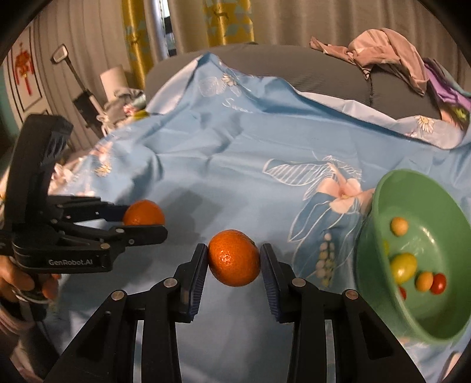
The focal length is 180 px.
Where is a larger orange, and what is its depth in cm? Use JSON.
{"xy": [234, 258], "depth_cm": 10.9}
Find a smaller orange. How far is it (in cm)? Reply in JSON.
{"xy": [144, 211], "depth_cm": 15.3}
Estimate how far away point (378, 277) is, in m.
0.10
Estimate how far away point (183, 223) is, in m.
0.23
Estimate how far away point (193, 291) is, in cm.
7.5
